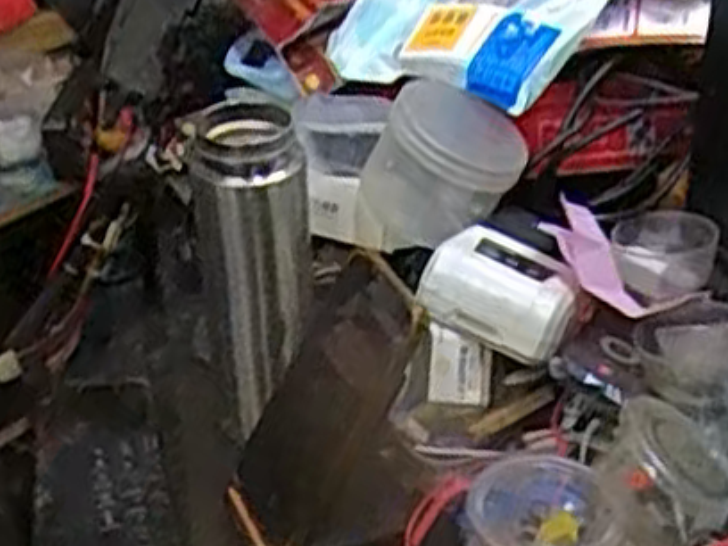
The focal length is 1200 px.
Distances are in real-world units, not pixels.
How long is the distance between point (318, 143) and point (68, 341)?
37.5 centimetres

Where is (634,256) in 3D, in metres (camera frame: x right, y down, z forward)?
(0.164, -0.010, 0.723)

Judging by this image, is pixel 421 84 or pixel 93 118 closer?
pixel 421 84

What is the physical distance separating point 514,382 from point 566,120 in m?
0.168

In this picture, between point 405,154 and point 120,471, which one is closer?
point 405,154

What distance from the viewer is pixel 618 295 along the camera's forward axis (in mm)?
693

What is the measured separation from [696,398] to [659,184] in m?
0.210

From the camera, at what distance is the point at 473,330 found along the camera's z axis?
66.9 centimetres

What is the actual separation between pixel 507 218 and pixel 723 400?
16.3cm

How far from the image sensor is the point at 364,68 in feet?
2.659

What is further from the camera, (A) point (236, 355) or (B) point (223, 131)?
(A) point (236, 355)

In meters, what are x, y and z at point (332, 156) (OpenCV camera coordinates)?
(-0.019, -0.074, 0.761)

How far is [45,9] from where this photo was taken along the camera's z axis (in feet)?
3.765

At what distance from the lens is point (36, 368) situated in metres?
1.017

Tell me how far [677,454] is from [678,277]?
157 mm

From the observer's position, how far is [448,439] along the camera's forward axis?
2.233 feet

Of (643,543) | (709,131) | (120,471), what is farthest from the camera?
(120,471)

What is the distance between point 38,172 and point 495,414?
0.555 metres

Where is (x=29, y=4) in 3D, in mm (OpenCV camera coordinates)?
(-313, -251, 1148)

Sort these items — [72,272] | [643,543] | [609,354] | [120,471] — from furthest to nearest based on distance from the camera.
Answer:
[72,272]
[120,471]
[609,354]
[643,543]

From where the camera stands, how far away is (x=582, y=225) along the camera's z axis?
0.691 meters

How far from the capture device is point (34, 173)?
1058mm

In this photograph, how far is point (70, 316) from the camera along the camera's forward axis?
103.6 cm
